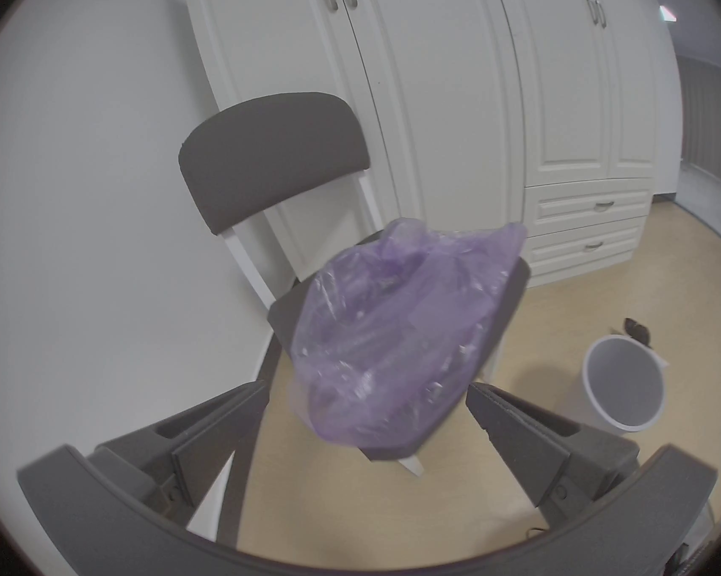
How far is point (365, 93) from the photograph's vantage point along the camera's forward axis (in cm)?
41.1

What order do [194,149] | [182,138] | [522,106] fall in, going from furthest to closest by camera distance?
[182,138] > [522,106] > [194,149]

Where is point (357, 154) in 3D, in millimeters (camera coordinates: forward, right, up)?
(454, -8, 308)

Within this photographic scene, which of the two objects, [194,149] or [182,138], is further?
[182,138]

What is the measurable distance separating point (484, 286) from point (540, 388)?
56.0 centimetres

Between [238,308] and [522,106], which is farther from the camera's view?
[238,308]

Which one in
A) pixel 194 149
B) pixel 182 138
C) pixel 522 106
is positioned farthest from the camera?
pixel 182 138

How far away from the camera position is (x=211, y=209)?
315mm

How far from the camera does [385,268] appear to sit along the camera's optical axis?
0.290 metres

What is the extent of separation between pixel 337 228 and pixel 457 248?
0.413 m

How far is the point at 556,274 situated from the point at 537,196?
407 millimetres

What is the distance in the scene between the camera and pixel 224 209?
32.6 centimetres

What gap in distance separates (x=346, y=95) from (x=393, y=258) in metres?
0.444

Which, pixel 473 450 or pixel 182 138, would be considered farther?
pixel 182 138

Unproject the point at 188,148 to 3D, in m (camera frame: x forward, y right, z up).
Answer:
(0.262, -0.284, 0.224)

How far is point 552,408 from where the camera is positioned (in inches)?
17.41

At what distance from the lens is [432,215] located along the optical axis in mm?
610

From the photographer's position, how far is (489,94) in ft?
1.238

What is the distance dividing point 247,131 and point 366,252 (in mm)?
307

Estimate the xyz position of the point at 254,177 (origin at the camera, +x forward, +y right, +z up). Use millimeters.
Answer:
(339, -189, 193)

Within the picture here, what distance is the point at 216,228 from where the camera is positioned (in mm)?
338

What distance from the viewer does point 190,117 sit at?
522 mm

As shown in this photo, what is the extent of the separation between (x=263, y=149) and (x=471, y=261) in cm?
39.2
